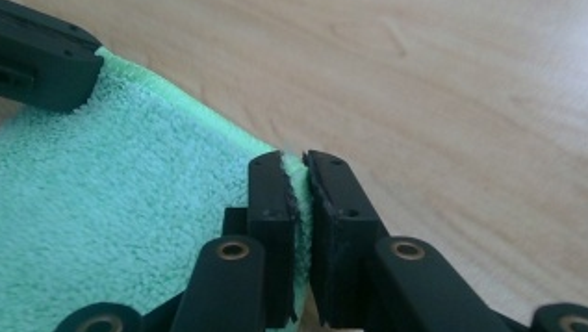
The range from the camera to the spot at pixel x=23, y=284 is 8.9 centimeters.
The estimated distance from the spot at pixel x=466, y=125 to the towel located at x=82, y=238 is 11.6 centimeters.
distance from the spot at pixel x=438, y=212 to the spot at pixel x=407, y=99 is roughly 4.2 centimeters
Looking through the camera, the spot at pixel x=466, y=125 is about 13.1 centimeters away.
